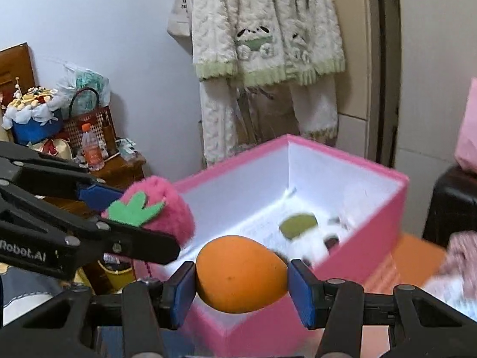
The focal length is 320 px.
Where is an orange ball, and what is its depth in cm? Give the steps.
Pixel: (240, 277)
Opposite edges: (241, 236), (241, 313)
Span in the image = 313 - 236 = 77 px
True span ≈ 3.4 cm
Depth = focal length · true span / span in the image = 320 · 3.4 / 77 = 14.1 cm
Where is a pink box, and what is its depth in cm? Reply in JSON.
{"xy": [244, 195], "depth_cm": 46.6}
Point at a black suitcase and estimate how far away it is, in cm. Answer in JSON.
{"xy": [464, 203], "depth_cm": 72.4}
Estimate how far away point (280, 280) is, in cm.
14.0
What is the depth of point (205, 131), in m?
1.08
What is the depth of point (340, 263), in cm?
28.0
